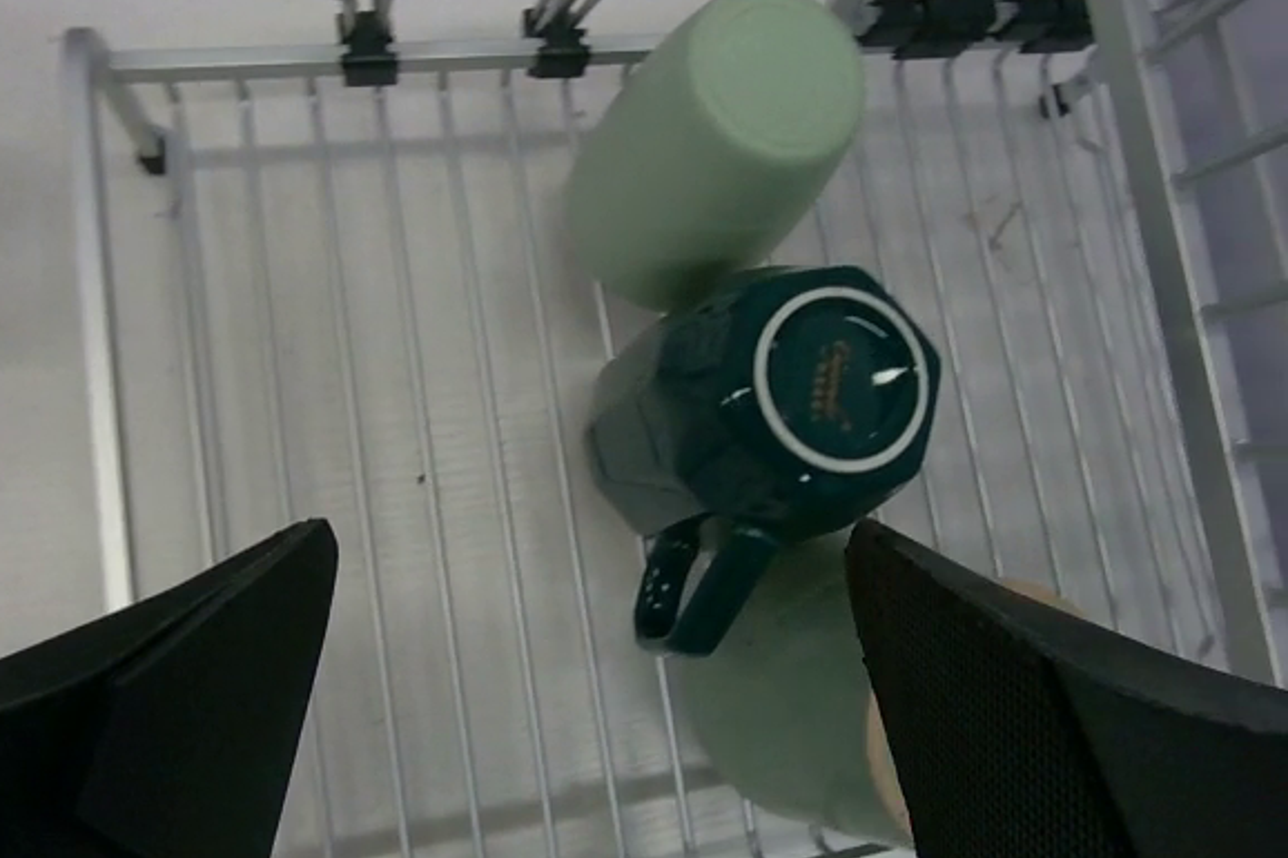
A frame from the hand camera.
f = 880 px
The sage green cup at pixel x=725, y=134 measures 66 mm across.
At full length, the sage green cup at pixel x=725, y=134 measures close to 117 mm.
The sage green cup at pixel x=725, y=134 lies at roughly 230 mm from the camera.
